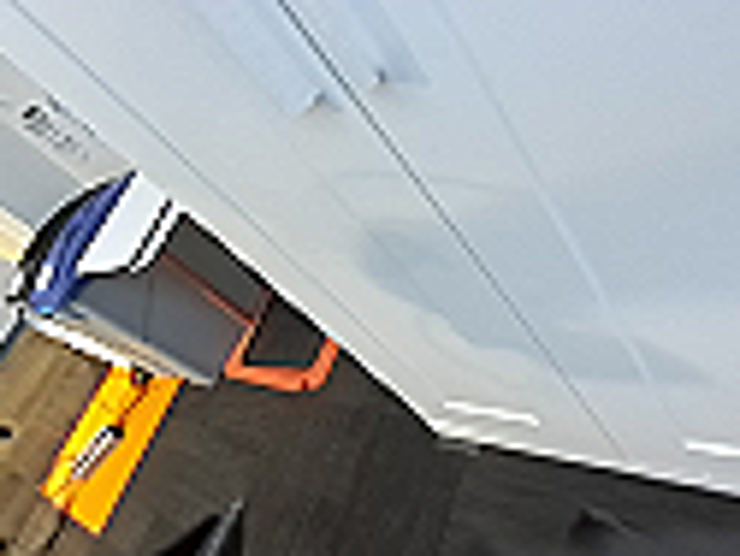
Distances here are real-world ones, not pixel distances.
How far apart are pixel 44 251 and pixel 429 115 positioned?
1.652 m

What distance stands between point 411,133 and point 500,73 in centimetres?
10.0

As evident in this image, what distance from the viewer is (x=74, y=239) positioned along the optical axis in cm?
147.0

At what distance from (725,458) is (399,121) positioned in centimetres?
70.2

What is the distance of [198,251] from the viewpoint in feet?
5.240

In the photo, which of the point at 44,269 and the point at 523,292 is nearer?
the point at 523,292

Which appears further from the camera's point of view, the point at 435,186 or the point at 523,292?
the point at 523,292

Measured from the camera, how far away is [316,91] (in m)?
0.445

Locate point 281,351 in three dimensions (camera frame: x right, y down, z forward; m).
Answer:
(-0.284, 0.236, 1.621)

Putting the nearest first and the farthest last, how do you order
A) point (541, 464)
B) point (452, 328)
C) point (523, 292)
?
point (523, 292), point (452, 328), point (541, 464)

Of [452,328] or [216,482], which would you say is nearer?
[452,328]

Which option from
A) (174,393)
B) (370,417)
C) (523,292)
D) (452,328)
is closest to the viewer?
(523,292)

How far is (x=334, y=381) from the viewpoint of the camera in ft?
4.909

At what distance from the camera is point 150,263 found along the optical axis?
58.57 inches

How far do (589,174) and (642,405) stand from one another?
45.4 cm

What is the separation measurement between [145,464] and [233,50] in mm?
1756

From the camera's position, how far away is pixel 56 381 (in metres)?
2.421

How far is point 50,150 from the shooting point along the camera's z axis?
1.710 m

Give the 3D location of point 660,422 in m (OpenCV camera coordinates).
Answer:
(0.407, 0.205, 0.770)

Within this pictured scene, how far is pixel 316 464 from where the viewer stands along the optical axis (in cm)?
135.8

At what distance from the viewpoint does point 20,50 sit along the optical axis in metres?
0.547

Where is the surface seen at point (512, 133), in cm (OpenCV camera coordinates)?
(10.9, -11.2, 41.3)

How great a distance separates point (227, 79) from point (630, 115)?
334 mm
